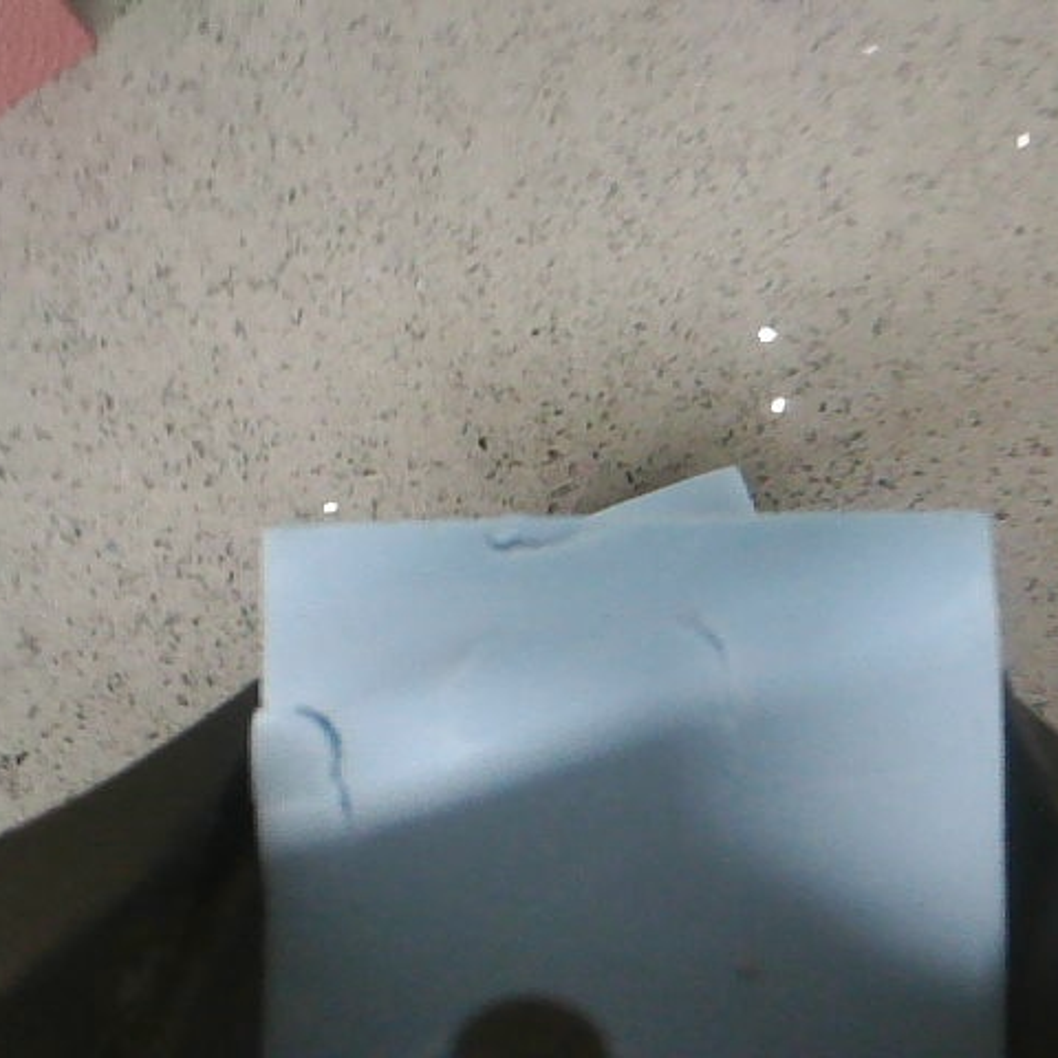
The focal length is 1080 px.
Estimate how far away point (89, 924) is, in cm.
6.5
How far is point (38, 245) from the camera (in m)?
0.249
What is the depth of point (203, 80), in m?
0.260
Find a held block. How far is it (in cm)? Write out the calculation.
Pixel: (627, 761)
Endpoints: (252, 763), (1003, 763)
Size in the image = 1003 - 252 = 751 px
True size ≈ 6.1 cm
Depth = focal length · true size / size in the image = 1080 · 6.1 / 751 = 8.8 cm
